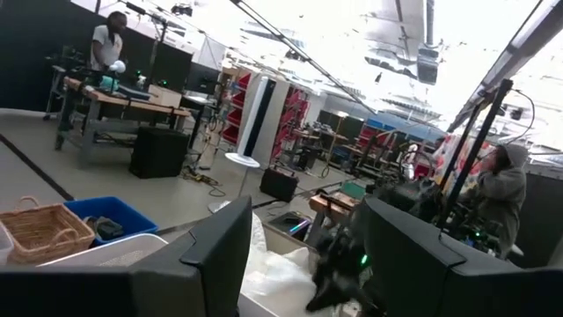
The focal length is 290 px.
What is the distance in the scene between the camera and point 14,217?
5.746 feet

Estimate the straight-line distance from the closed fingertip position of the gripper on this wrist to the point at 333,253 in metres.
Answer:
0.39

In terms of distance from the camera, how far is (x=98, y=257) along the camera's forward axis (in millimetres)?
416

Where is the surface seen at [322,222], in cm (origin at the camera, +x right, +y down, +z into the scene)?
(25.4, 40.0, 186.2)

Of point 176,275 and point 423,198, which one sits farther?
point 423,198

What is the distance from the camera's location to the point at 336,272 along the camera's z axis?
1.528ft

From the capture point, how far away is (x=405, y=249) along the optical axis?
0.07 meters

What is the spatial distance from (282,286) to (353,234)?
172 millimetres

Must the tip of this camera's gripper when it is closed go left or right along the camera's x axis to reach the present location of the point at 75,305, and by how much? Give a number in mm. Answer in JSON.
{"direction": "left", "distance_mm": 36}

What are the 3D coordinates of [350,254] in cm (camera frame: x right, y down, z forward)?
(10.8, 15.0, 45.9)

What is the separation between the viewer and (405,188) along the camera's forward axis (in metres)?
0.59

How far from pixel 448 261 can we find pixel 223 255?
0.167 feet

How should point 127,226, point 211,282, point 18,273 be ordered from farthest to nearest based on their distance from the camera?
point 127,226, point 211,282, point 18,273

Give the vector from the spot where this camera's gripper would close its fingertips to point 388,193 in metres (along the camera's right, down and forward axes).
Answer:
(0.188, 0.042, 0.428)

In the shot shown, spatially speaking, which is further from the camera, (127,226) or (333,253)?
(127,226)

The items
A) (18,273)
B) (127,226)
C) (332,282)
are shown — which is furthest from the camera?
(127,226)

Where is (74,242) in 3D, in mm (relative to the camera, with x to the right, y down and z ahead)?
(-1235, 481, 1663)

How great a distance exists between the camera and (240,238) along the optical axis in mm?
85

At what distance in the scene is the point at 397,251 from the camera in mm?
77

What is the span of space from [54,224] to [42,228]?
6.7cm

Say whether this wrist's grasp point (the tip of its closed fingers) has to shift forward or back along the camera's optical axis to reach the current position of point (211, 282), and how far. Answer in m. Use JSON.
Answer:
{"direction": "back", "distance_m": 0.047}

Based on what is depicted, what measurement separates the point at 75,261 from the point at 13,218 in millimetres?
1953

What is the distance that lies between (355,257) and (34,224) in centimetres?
222.1

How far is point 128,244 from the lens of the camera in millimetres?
457

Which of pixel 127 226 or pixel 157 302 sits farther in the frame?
pixel 127 226

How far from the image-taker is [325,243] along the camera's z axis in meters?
0.48
